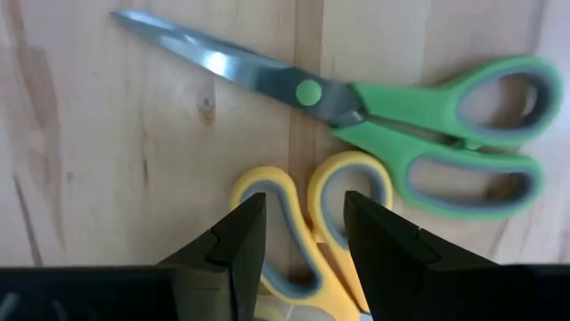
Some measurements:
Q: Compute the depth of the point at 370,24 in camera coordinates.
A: 11.9cm
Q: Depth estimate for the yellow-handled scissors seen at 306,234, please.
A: 13.4cm
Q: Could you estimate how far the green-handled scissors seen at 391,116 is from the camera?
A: 12.1cm
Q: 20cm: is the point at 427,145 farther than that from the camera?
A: no
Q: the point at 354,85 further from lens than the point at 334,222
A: no
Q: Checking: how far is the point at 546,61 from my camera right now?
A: 11.8cm
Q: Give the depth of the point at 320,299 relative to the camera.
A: 14.2cm
